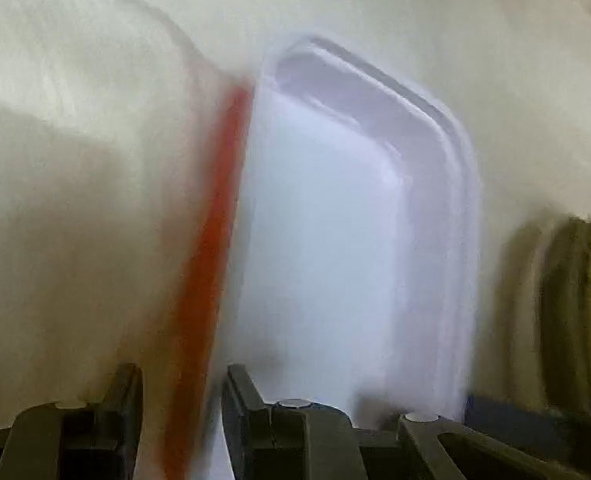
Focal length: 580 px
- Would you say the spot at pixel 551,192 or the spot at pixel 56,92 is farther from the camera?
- The spot at pixel 551,192
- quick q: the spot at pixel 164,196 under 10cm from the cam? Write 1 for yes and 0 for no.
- 0
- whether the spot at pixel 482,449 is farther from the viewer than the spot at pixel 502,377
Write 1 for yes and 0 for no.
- 0
